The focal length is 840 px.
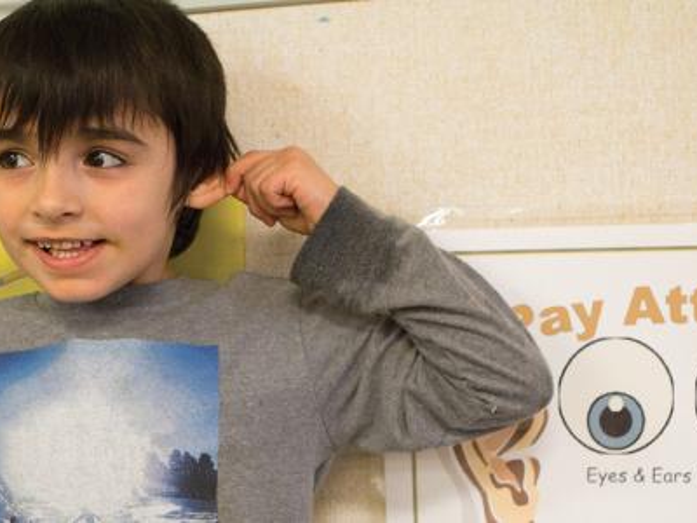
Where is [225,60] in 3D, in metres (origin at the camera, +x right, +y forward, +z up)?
(-0.11, 0.76, 0.18)

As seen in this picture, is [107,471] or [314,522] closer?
[107,471]

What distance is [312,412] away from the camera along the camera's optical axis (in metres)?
0.62

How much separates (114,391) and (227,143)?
216 mm

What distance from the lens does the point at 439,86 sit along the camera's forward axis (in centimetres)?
73

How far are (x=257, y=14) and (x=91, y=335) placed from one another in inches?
12.7

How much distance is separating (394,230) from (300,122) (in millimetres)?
192

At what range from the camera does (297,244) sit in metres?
0.74

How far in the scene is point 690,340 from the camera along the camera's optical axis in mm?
697

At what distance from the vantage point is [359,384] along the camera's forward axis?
2.06 ft

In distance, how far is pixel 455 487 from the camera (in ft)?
2.34

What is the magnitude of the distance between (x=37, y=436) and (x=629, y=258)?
488mm

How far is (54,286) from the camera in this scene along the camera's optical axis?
0.61 metres

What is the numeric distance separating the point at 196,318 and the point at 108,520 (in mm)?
161

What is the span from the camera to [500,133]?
0.72 meters

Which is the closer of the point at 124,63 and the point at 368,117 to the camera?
the point at 124,63

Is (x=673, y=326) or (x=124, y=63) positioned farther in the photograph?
(x=673, y=326)

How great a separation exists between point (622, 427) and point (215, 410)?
335 mm

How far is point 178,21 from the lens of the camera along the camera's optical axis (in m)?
0.64

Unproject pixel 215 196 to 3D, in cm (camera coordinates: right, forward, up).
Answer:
(-10, 65, 5)

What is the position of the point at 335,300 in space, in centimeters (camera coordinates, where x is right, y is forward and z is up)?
(-1, 63, -3)
